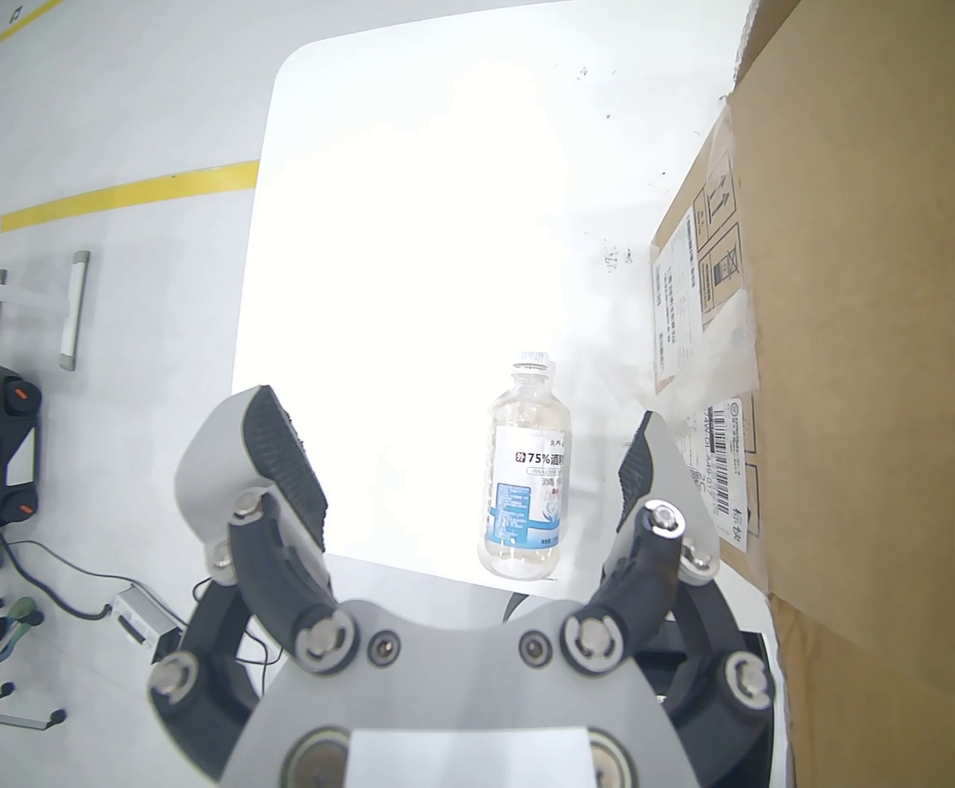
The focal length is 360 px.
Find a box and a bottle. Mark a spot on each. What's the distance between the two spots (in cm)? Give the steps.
Box: pixel (817, 195), depth ≈ 12.1 cm
Bottle: pixel (528, 442), depth ≈ 27.1 cm
Offset across the image ≈ 13.7 cm
Depth offset = 27.1 − 12.1 = 15.0 cm
Straight-line distance = √(offset across the image² + depth offset²) = √(13.7² + 15.0²) = 20.3 cm
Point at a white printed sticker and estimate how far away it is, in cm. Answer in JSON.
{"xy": [714, 452], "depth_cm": 19.5}
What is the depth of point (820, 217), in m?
0.121
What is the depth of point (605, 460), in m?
0.317
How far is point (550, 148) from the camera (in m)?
0.337
